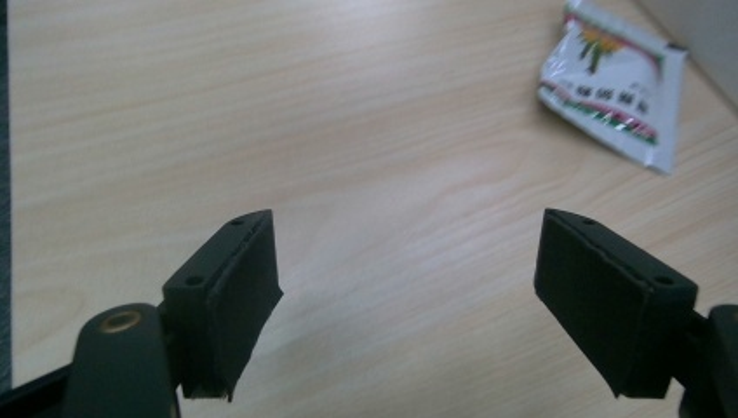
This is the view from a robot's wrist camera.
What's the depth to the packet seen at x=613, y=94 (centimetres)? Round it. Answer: Looks like 18 centimetres.
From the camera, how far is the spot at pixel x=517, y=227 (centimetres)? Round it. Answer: Approximately 16 centimetres.
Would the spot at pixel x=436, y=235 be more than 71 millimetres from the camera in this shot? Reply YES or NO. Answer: YES
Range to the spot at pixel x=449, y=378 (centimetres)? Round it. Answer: About 13 centimetres from the camera.
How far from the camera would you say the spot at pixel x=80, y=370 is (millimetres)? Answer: The depth is 52 millimetres.
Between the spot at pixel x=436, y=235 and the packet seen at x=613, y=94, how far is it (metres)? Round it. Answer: Estimated: 0.11 metres.
